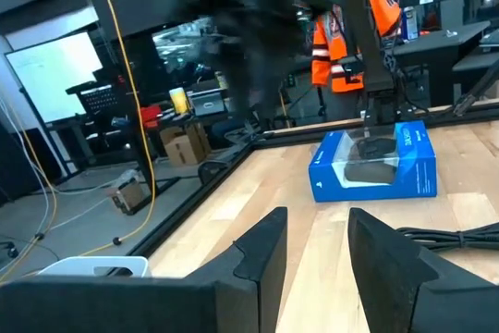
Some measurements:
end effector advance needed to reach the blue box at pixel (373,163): 32.2 cm
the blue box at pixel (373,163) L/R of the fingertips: Right
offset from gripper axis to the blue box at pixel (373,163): 11.1 cm to the right / 8.7 cm down
